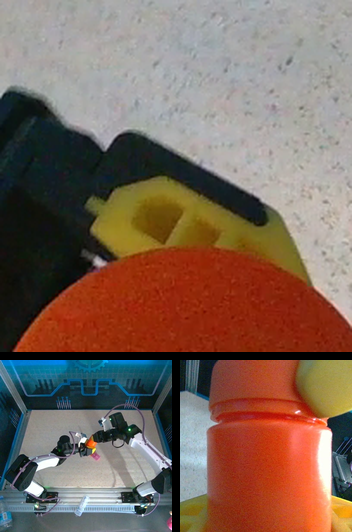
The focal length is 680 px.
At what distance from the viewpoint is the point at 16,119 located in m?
0.169

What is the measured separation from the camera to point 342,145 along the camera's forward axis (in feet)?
1.162

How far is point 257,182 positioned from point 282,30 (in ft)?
0.292

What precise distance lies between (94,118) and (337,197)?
0.602 feet

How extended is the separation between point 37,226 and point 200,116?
254mm

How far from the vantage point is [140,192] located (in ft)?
0.494

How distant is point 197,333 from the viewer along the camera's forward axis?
0.254 ft

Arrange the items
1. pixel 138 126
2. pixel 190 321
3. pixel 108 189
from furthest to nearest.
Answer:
1. pixel 138 126
2. pixel 108 189
3. pixel 190 321

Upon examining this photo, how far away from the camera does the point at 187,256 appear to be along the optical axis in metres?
0.082

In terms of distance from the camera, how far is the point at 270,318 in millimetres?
78

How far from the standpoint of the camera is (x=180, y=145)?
0.414 meters

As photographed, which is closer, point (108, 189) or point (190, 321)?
point (190, 321)

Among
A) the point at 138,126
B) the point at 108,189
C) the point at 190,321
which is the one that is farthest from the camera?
the point at 138,126

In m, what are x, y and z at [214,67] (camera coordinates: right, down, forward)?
(0.024, -0.065, 0.411)

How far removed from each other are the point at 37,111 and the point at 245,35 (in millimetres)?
253

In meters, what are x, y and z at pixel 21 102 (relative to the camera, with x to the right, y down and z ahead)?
(-0.039, -0.018, 0.170)

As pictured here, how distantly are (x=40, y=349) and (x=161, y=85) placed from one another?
1.191ft

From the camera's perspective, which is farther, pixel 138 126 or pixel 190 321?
pixel 138 126

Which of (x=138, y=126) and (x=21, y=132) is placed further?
(x=138, y=126)

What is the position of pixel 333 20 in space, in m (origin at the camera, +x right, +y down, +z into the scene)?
(0.087, -0.086, 0.371)

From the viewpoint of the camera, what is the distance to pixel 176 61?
42.8cm

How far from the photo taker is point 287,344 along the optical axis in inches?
3.03
